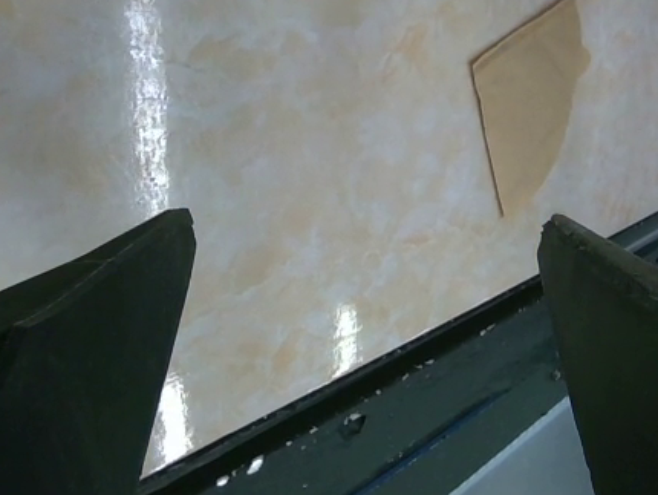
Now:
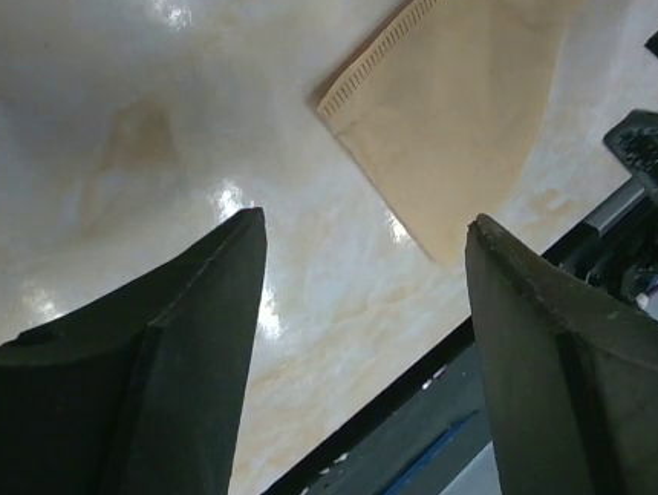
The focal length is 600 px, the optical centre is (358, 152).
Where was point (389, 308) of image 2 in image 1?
[474, 237]
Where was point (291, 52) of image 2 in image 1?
[468, 32]
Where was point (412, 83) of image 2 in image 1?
[508, 78]
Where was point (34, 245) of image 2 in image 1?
[368, 71]
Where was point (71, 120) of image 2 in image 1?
[397, 18]
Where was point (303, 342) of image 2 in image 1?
[434, 226]
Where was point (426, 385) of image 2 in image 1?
[482, 331]
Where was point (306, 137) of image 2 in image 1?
[464, 82]
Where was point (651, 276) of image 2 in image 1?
hidden
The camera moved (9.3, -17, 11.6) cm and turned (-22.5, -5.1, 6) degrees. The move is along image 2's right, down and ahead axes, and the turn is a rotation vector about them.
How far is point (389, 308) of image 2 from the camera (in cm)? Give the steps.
Same point in image 1: (474, 237)
Lens distortion: small
Corrected for the turn = (474, 237) rotated by (22.5, 5.1, -6) degrees = (531, -19)
Parallax in y = -19 - 308 = -327 px
Pixels from centre = -19 - 152 = -171 px
Depth = (focal length × move down - pixels from centre × move ahead) / parallax = (600 × (-17) - (-171) × 11.6) / (-327) = (-10200 - (-1983.6)) / (-327) = -8216.4 / (-327) = 25.1 cm
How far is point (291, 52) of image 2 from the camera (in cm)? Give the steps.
Same point in image 1: (468, 32)
Lens distortion: small
Corrected for the turn = (468, 32) rotated by (22.5, 5.1, -6) degrees = (521, -274)
Parallax in y = -274 - 52 = -326 px
Pixels from centre = -274 - 152 = -426 px
Depth = (focal length × move down - pixels from centre × move ahead) / parallax = (600 × (-17) - (-426) × 11.6) / (-326) = (-10200 - (-4941.6)) / (-326) = -5258.4 / (-326) = 16.1 cm
